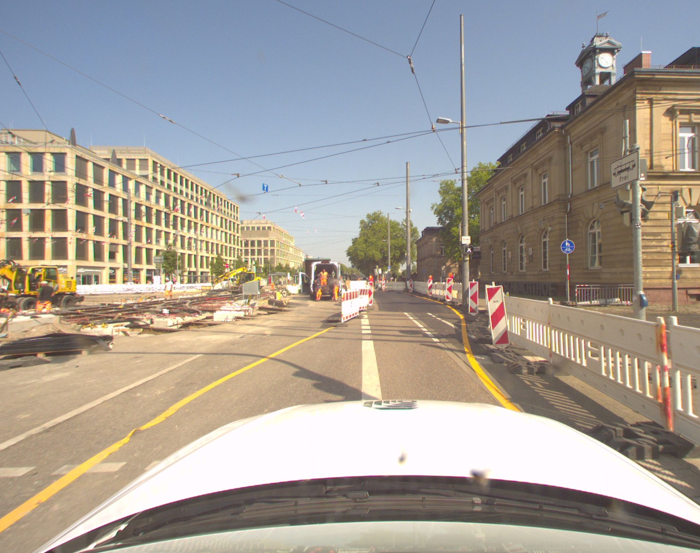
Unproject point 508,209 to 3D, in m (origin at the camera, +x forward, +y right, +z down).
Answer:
(25.74, 13.18, -5.42)

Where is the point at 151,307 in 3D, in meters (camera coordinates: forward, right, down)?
(20.87, -11.51, 1.79)

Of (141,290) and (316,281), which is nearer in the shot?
(316,281)

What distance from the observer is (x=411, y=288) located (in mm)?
30100

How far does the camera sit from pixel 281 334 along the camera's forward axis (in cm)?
865

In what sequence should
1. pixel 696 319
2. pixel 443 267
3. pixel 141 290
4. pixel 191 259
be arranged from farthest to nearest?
pixel 191 259 > pixel 443 267 > pixel 141 290 > pixel 696 319

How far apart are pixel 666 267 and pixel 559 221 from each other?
630cm

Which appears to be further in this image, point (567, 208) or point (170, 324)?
point (567, 208)

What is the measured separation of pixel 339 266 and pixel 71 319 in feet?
48.2

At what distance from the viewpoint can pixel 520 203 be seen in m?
24.4

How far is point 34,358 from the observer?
21.3 feet

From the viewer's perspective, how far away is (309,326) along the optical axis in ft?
33.2

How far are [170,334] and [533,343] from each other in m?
8.79

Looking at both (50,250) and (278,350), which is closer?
(278,350)

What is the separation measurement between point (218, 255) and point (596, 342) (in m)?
80.0

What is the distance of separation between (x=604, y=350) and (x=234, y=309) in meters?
16.8

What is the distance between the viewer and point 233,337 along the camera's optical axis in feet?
28.0

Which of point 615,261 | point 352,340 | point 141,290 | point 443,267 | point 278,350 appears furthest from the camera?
point 443,267

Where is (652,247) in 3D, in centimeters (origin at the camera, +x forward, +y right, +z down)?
(1333, 1369, -128)

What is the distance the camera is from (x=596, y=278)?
1624cm

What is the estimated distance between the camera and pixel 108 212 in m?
54.7

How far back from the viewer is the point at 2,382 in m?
5.47

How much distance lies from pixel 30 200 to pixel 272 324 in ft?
182
